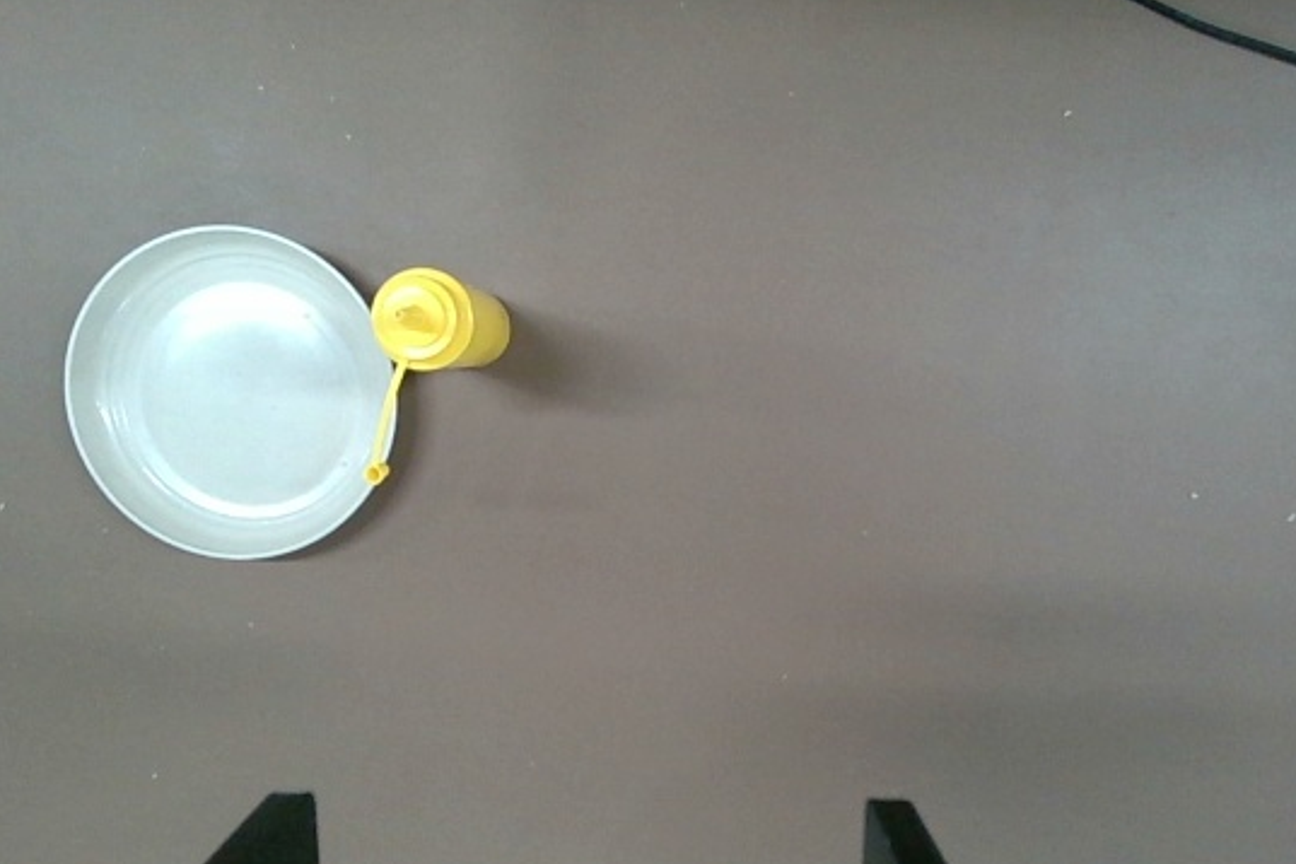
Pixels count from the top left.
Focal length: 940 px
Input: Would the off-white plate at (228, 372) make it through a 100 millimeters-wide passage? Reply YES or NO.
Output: NO.
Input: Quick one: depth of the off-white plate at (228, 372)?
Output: 0.568 meters.
